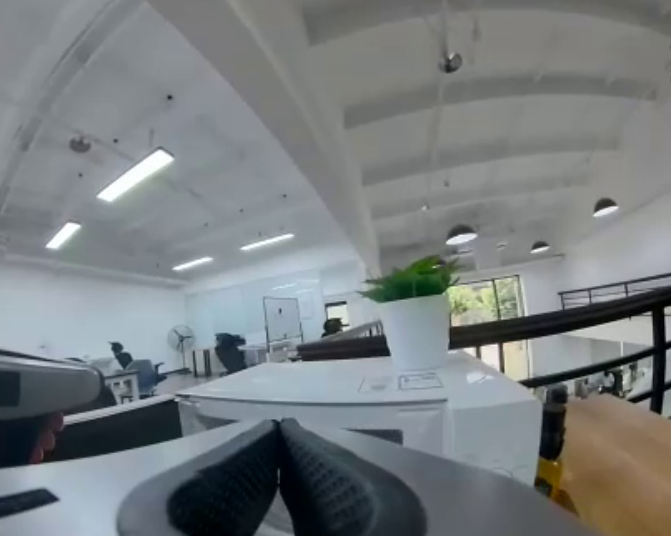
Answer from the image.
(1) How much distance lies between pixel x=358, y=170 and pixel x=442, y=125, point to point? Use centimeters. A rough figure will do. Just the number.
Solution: 168
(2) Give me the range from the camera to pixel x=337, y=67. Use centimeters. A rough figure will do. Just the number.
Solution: 269
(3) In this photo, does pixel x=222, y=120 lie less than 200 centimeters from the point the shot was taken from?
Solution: No.
